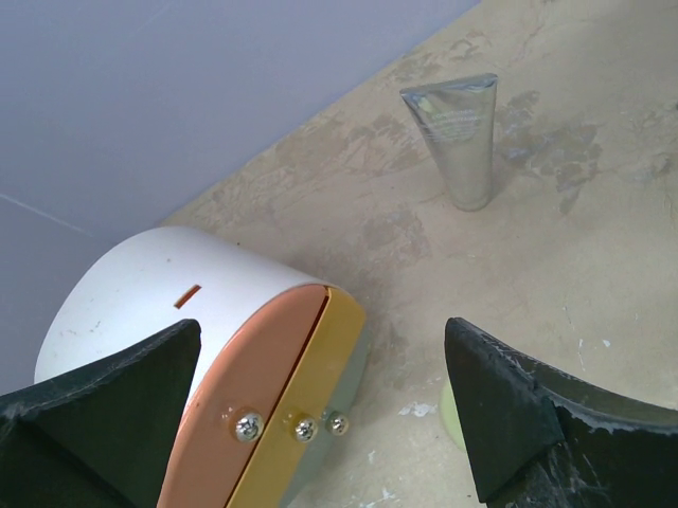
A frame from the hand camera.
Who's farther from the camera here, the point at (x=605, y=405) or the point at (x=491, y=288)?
The point at (x=491, y=288)

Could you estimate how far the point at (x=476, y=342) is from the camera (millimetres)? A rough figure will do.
About 117 mm

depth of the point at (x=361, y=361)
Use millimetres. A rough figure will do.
About 428 mm

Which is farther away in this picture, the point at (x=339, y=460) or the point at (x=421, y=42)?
The point at (x=421, y=42)

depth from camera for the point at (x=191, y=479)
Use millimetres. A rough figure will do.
About 261 mm

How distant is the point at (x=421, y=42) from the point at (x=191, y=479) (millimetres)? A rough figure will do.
About 613 mm

